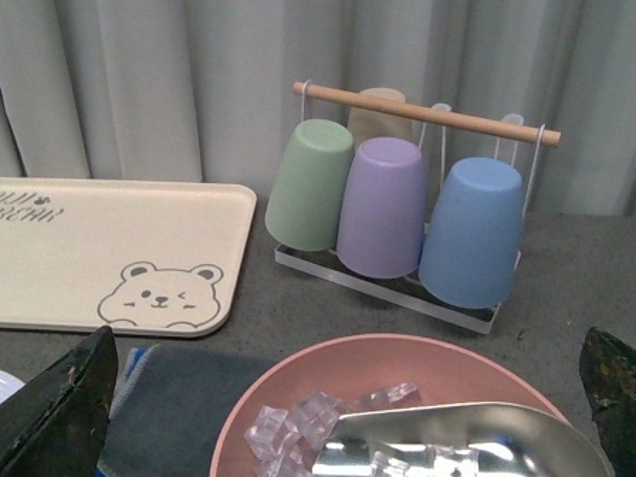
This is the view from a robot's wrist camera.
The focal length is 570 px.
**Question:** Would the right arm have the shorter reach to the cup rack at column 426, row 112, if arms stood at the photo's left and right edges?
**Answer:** Yes.

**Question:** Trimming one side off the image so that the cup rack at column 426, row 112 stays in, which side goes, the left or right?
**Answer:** Left.

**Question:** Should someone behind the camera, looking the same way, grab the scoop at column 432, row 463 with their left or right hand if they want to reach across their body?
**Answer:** Left.

